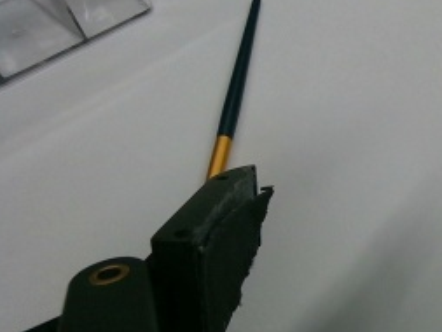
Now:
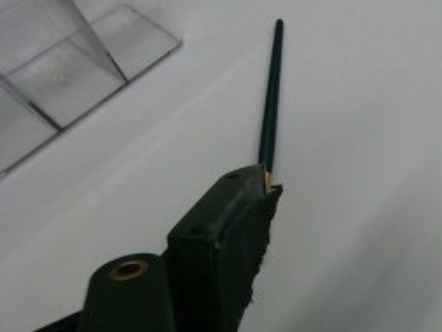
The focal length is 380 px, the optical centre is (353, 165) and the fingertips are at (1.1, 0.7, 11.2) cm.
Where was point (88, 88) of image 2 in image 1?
[40, 42]
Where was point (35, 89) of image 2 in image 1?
out of view
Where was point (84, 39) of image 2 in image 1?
out of view
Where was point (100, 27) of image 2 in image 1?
out of view
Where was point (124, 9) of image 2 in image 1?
out of view
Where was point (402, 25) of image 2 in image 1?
[383, 13]
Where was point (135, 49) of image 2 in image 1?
[99, 10]
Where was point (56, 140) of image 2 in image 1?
out of view
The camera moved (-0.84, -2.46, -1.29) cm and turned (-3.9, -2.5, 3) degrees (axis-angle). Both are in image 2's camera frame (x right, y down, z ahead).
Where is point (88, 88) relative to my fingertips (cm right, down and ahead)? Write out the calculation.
In image 1: (40, 42)
Lens distortion: small
Corrected for the turn = (40, 42) rotated by (3.9, 2.5, -3) degrees = (54, 34)
Shift in y = 34 - 88 = -54 px
Pixels from centre = 34 - 165 = -131 px
Depth = (focal length * move down - pixels from centre * move ahead) / shift = (380 * (-2.46) - (-131) * (-1.29)) / (-54) = (-934.8 - 168.99) / (-54) = -1103.79 / (-54) = 20.4 cm
Right of the camera ≈ -14.4 cm
Down from the camera ≈ -4.2 cm
Offset = (right, down, depth) - fingertips = (-14.4, -4.2, 20.4) - (1.1, 0.7, 11.2) = (-15.5, -4.9, 9.2) cm
Between the fingers? no
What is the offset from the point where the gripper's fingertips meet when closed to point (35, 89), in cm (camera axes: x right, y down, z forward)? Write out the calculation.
In image 1: out of view, so can't triangulate
Estimated depth ≈ 17.8 cm
Right of the camera ≈ -15.1 cm
Down from the camera ≈ -3.6 cm
Offset = (right, down, depth) - fingertips = (-15.1, -3.6, 17.8) - (1.1, 0.7, 11.2) = (-16.2, -4.3, 6.6) cm
Between the fingers? no
